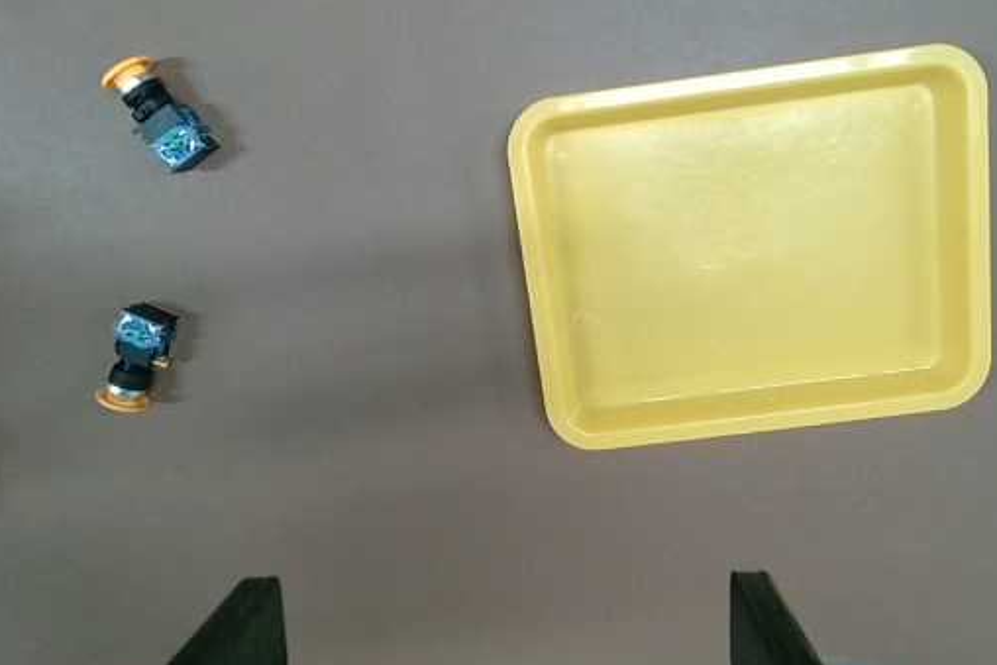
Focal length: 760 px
The fingertips would come level with the yellow tray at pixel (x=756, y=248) after a forward move of 414 mm.
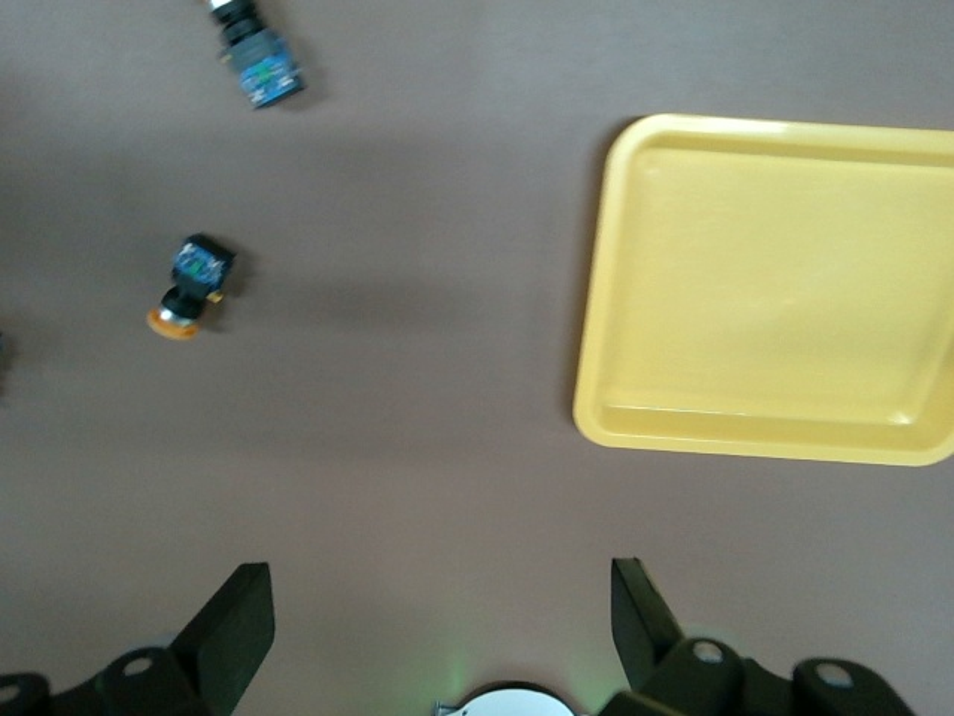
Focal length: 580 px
The fingertips would come level with the yellow tray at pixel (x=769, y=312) after a forward move of 309 mm.
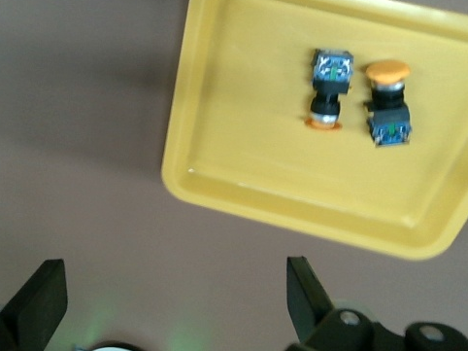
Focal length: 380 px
The fingertips would come level with the yellow tray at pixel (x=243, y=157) after a forward move of 276 mm.
